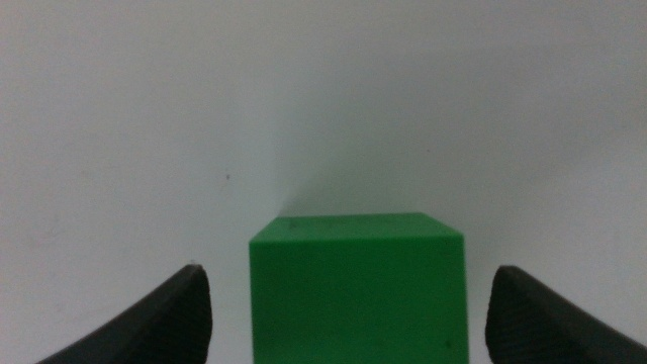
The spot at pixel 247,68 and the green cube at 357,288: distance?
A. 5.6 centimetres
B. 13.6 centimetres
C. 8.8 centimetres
C.
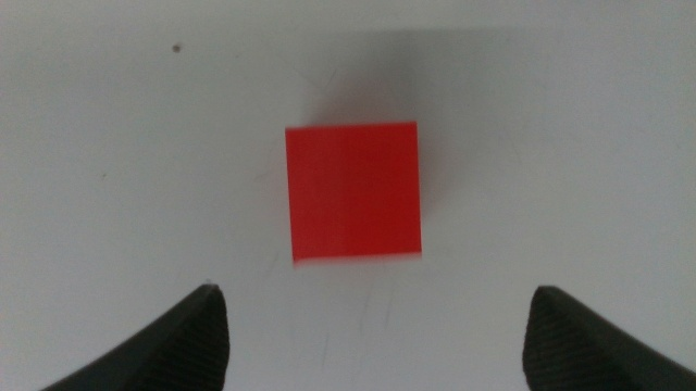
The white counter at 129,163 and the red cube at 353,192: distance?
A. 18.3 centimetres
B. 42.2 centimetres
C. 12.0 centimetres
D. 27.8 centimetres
C.
